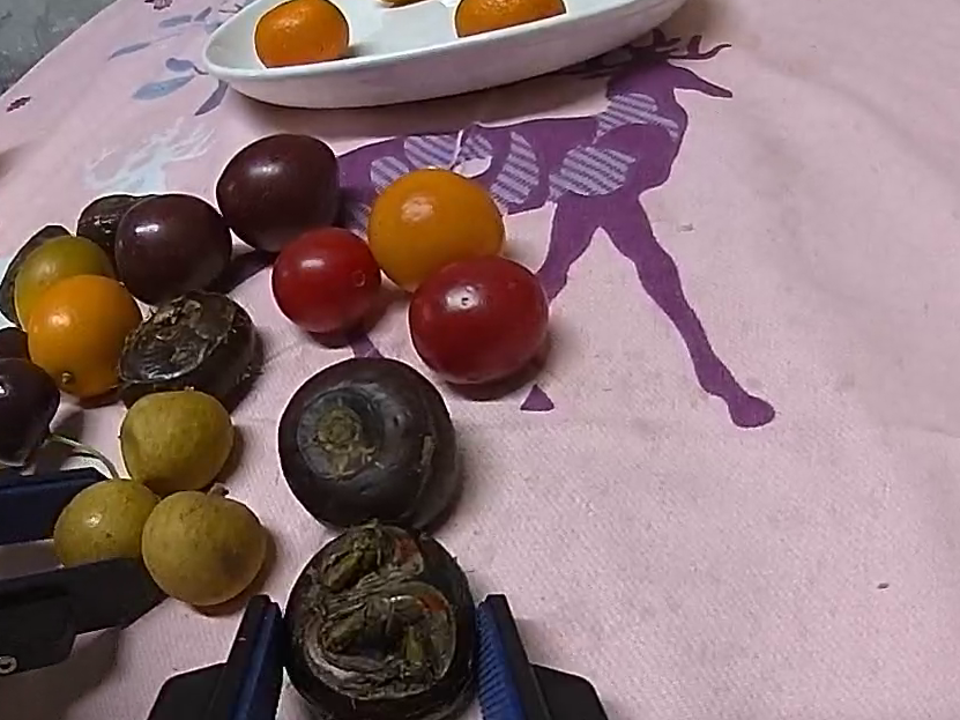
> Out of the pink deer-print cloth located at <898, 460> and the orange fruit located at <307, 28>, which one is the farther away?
the orange fruit
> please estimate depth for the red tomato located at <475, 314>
~15.4 centimetres
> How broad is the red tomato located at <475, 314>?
~3.1 centimetres
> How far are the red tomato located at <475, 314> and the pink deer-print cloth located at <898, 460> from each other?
~9.7 centimetres
